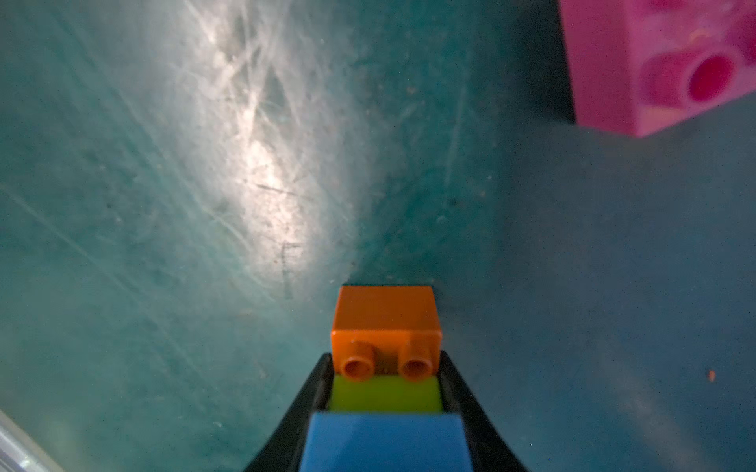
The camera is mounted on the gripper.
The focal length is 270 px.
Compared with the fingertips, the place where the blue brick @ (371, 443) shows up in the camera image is lower.
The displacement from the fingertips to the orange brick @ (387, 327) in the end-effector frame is 0.002 m to the left, 0.030 m up and 0.005 m back.
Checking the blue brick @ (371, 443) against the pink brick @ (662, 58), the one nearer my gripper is the blue brick.
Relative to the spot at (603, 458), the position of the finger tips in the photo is higher.
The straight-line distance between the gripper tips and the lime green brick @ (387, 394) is 0.020 m.
